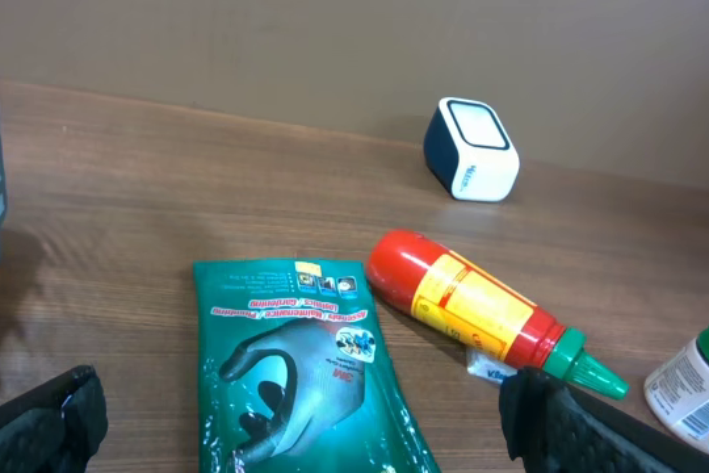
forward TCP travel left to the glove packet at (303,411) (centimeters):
10.4
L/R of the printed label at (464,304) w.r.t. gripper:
right
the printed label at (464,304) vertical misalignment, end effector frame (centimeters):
down by 10.0
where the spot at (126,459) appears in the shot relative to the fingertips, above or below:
below
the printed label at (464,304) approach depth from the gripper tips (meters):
0.176
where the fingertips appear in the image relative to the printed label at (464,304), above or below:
below
